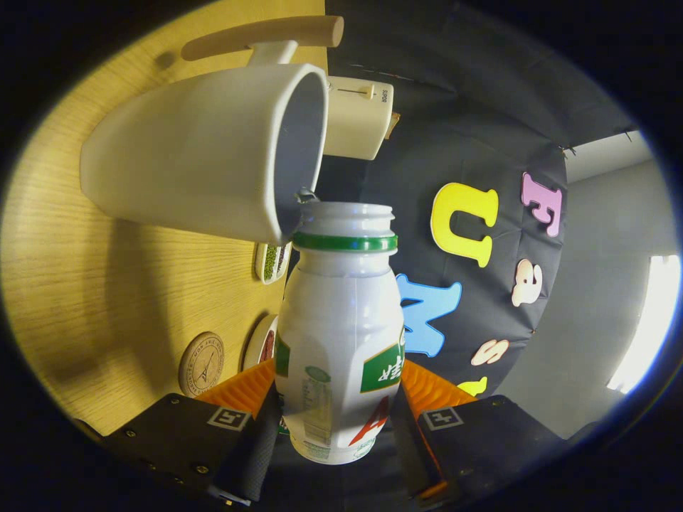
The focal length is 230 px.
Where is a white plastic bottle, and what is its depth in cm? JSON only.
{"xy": [339, 350], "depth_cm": 7.6}
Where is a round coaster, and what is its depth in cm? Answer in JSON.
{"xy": [203, 356], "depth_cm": 19.9}
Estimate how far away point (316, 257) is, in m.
0.078
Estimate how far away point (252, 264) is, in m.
0.363
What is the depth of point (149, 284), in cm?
13.1
